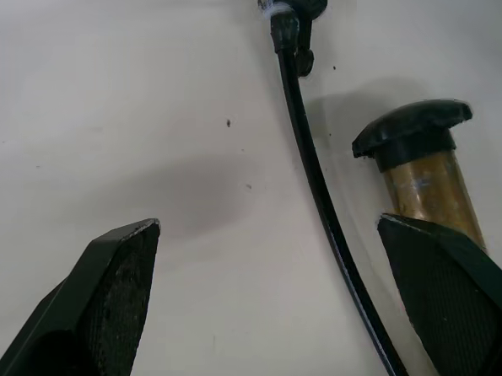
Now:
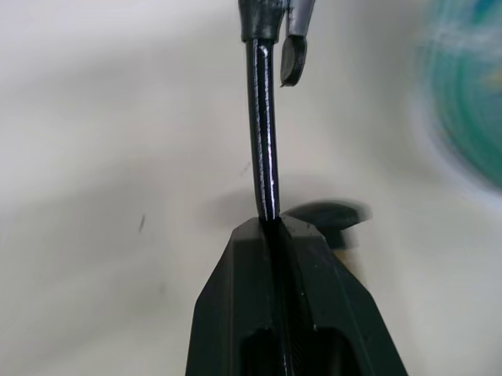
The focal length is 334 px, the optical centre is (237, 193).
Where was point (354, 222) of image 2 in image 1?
[458, 125]
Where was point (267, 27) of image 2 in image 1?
moved
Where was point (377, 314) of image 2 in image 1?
on the gripper
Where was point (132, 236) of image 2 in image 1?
[224, 141]
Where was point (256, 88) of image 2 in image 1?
moved
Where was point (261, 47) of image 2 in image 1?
moved
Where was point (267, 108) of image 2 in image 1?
moved
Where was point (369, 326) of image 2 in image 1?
on the gripper
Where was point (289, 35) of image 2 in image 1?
on the gripper
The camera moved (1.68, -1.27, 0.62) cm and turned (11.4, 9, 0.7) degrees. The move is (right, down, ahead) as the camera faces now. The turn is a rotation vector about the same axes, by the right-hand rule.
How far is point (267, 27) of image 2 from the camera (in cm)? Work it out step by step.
Match in image 1: it moved, so can't triangulate
Depth by eye ~ 7.9 cm
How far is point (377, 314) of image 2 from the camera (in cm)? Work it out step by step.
Match in image 1: it moves with the camera, so can't triangulate
Depth by eye ~ 6.1 cm
